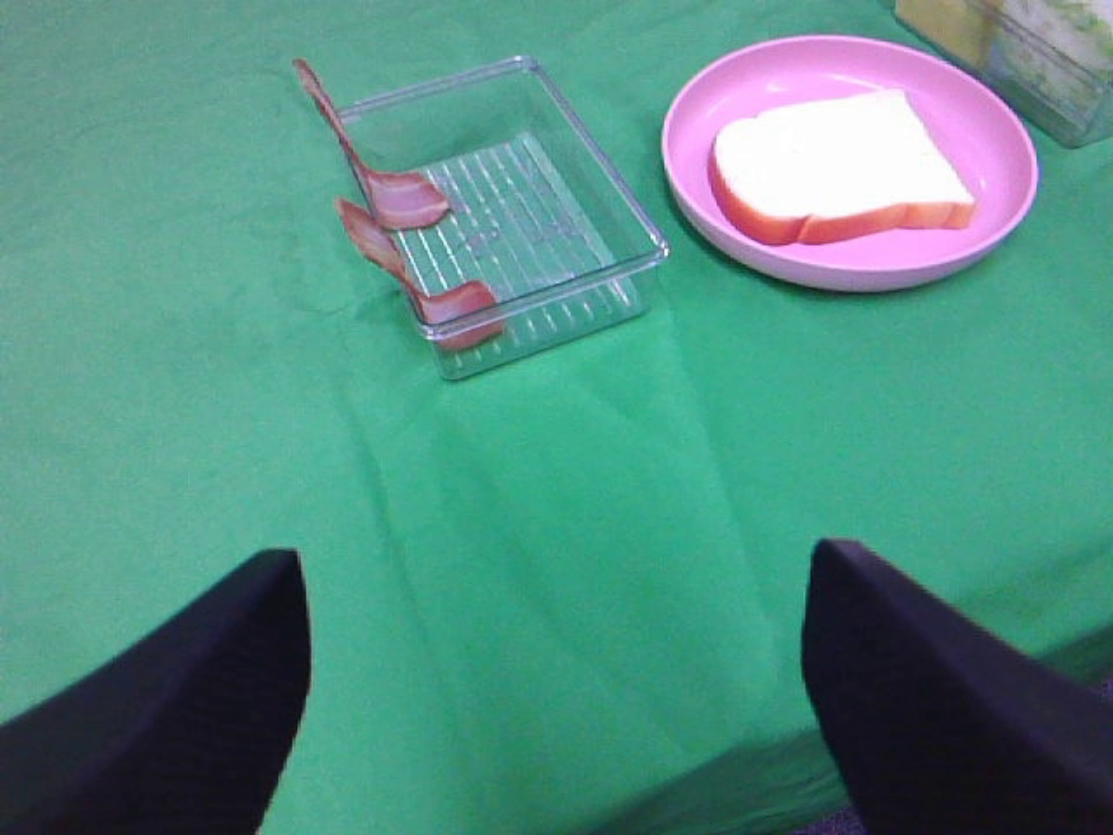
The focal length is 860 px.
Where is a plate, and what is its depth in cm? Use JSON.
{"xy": [976, 129], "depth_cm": 52.5}
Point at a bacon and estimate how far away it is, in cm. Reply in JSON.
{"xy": [407, 200], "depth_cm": 52.9}
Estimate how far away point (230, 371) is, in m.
0.460
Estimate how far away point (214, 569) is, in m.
0.391
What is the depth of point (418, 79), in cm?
61.3
